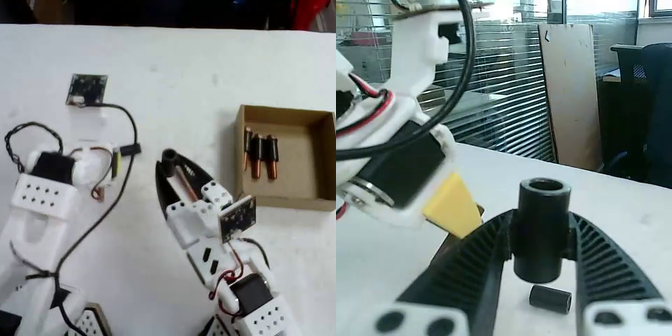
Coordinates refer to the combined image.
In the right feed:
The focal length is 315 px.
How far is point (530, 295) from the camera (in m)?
0.27
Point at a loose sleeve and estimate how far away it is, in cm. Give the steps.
Position in the image: (548, 299)
Opposite edges: (530, 294), (571, 304)
Size in the image = sqrt((571 - 530)**2 + (304 - 294)**2) = 42 px
Real size ~ 3.5 cm
Distance = focal length * real size / size in the image = 315 * 3.5 / 42 = 26.2 cm
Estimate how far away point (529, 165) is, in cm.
58.5
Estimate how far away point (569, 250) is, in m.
0.12
